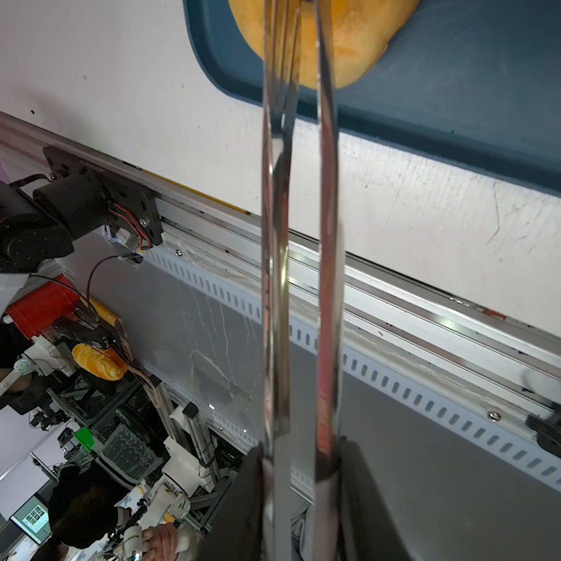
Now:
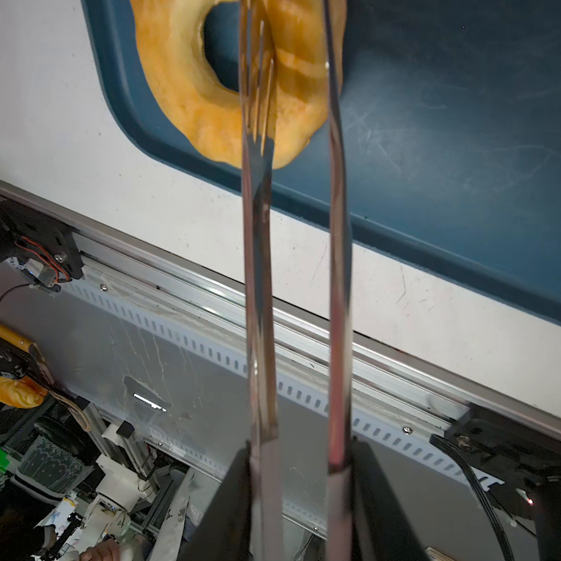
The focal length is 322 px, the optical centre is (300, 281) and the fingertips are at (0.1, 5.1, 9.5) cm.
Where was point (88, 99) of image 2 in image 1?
[174, 51]
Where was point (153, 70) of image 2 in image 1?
out of view
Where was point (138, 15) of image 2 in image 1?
out of view
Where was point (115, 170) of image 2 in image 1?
[194, 123]
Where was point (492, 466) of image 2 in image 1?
out of view
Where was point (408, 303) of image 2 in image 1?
[502, 244]
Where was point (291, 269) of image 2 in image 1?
[363, 212]
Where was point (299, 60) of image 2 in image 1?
out of view
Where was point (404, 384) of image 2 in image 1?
[493, 355]
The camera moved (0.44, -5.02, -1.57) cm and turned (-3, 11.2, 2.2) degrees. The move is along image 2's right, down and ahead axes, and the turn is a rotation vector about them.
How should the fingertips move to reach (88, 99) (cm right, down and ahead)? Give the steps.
In image 1: (174, 51)
Lens distortion: small
Corrected for the turn = (174, 51) rotated by (3, -11.2, -2.2) degrees = (76, 4)
Parallax in y = 4 − 99 = -95 px
Pixels from centre = 4 − 281 = -277 px
Depth = (focal length × move down − pixels from centre × move ahead) ÷ parallax = (322 × (-5.02) − (-277) × (-1.57)) ÷ (-95) = (-1616.44 − 434.89) ÷ (-95) = -2051.33 ÷ (-95) = 21.6 cm
Right of the camera ≈ -14.2 cm
Down from the camera ≈ -11.4 cm
From the fingertips = (right, down, depth) − fingertips = (-14.2, -11.4, 21.6) − (0.1, 5.1, 9.5) = (-14.3, -16.5, 12.1) cm
Between the fingers? no
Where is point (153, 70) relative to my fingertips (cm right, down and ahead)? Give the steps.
In image 1: out of view, so can't triangulate
Depth ≈ 15.9 cm
Right of the camera ≈ -7.2 cm
Down from the camera ≈ -9.7 cm
From the fingertips = (right, down, depth) − fingertips = (-7.2, -9.7, 15.9) − (0.1, 5.1, 9.5) = (-7.3, -14.8, 6.4) cm
Between the fingers? no
